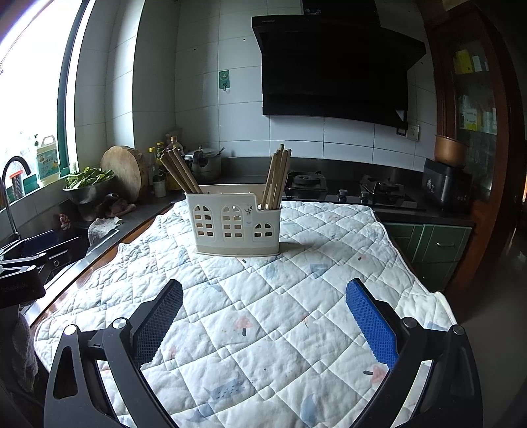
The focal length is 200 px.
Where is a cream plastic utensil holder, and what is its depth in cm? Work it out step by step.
Position in the image: (227, 222)
Endpoints: (190, 221), (279, 219)
Size in the image = √((279 − 190)² + (221 − 219)²) = 89 px
Actual size ≈ 18.3 cm
Depth = focal length × actual size / size in the image = 200 × 18.3 / 89 = 41.1 cm
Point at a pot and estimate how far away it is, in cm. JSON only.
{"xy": [204, 162], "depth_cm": 99.3}
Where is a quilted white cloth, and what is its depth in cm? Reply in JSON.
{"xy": [264, 343], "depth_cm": 23.9}
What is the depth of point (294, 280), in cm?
35.7
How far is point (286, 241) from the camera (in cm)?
48.7
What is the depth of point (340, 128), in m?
1.04
